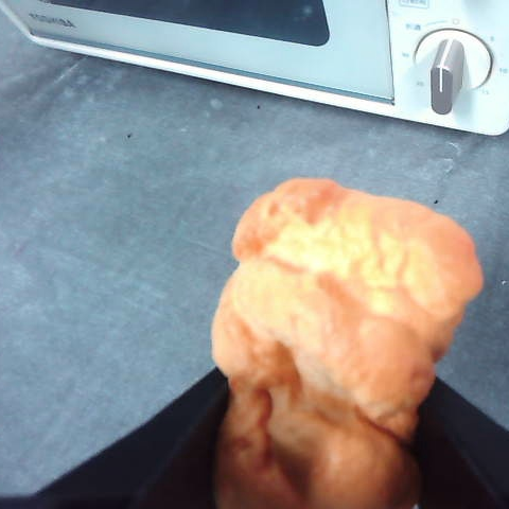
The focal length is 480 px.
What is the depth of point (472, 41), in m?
0.21
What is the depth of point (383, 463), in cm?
8.1
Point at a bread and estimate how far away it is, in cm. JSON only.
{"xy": [339, 328], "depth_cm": 8.4}
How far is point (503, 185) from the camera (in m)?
0.29
